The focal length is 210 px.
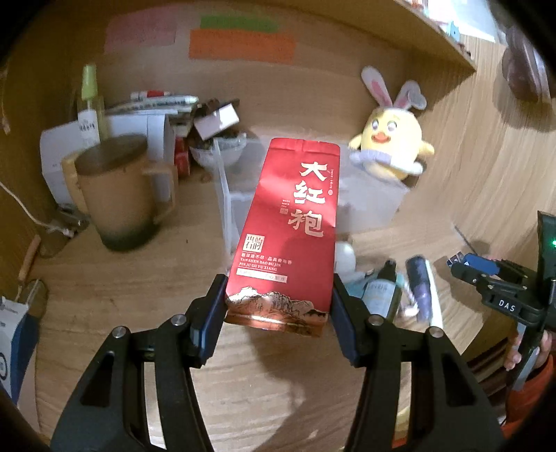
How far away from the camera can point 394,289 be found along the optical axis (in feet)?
0.55

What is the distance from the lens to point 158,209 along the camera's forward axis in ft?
0.78

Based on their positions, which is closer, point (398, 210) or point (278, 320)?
point (278, 320)

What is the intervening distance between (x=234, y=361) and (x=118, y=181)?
0.19 metres

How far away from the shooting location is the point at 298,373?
0.470 ft

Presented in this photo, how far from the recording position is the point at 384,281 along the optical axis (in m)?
0.18

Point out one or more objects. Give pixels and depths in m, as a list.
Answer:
- red tea packet (291,223): 0.123 m
- table (105,284): 0.168 m

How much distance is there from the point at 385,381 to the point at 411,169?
0.44 m

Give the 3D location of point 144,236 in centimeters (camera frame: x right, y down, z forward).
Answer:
(-15.7, 1.3, 21.5)

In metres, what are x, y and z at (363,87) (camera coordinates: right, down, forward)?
(0.209, -0.336, 0.411)

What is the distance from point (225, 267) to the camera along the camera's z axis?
21.9 cm

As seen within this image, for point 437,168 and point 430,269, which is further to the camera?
point 437,168

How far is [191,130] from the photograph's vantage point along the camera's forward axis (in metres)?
0.33

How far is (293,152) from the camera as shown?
0.15 meters

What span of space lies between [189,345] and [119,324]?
14.7 cm

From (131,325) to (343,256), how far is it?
8.59 inches

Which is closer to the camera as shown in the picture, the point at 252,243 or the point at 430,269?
the point at 252,243

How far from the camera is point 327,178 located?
138 mm
